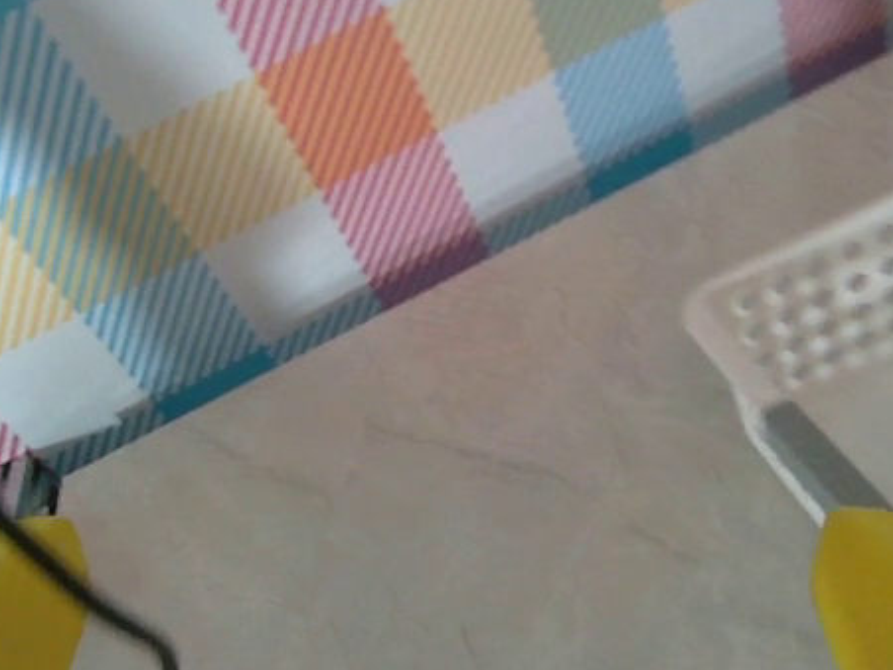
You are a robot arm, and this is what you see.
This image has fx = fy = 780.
lateral delta fingertips to the white basket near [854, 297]
Approximately 16.4 centimeters right.
fingertips—the grey strip near [814, 461] distance?
Around 16.8 centimeters, I'd say.
How much does the wrist need to advance for the fingertips to be even with the white basket?
About 20.2 centimeters along the axis.
